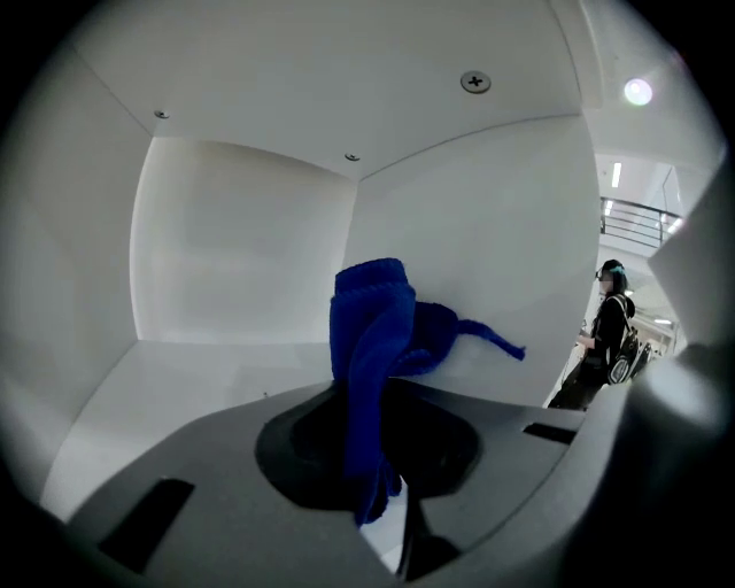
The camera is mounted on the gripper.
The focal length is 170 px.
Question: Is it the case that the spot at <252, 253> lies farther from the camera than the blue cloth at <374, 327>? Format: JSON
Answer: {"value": true}

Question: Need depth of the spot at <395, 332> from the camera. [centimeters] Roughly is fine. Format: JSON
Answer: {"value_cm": 9}

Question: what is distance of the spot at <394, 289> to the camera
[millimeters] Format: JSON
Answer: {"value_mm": 96}

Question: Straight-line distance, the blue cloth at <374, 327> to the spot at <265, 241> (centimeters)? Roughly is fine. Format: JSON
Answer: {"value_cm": 17}

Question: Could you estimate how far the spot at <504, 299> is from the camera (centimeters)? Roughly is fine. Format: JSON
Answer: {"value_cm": 7}

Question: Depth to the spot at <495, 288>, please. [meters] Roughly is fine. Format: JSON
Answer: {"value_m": 0.08}

